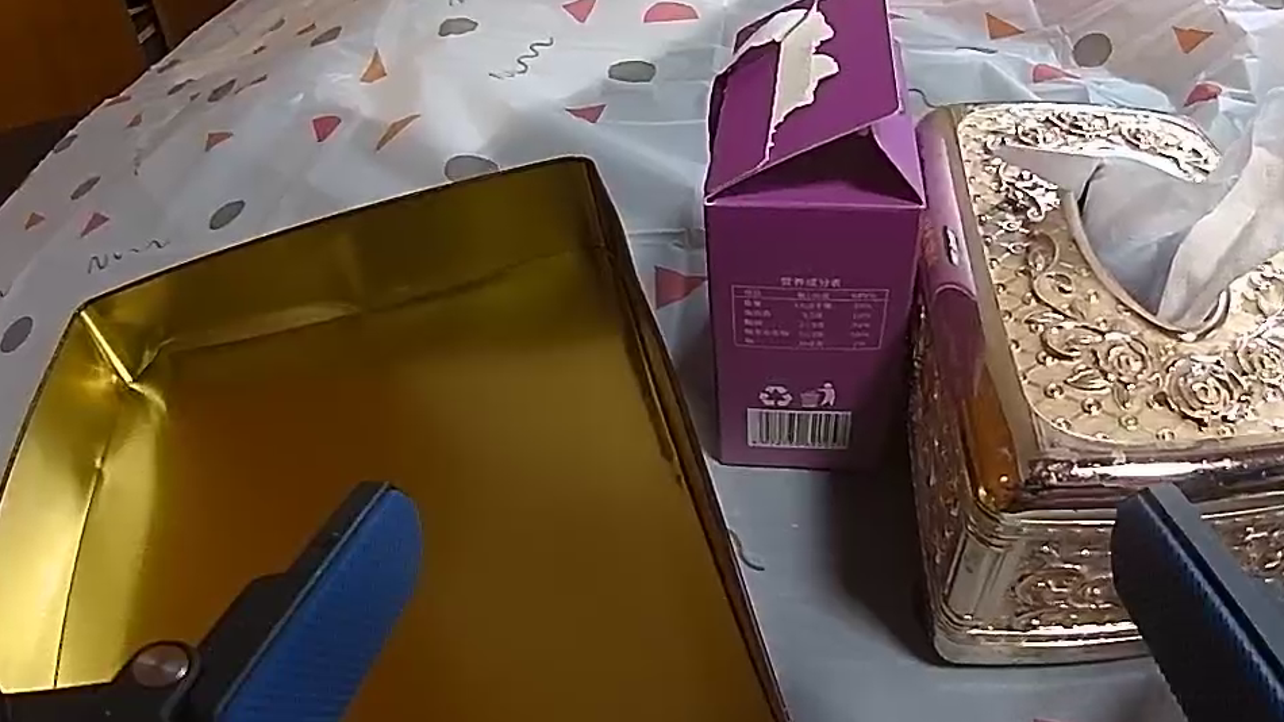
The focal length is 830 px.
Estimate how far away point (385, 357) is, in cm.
33.7
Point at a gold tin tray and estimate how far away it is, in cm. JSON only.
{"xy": [571, 691], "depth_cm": 21.9}
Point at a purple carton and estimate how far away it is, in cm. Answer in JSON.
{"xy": [811, 191], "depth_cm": 21.9}
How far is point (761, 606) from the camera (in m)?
0.246
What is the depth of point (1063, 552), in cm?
18.0
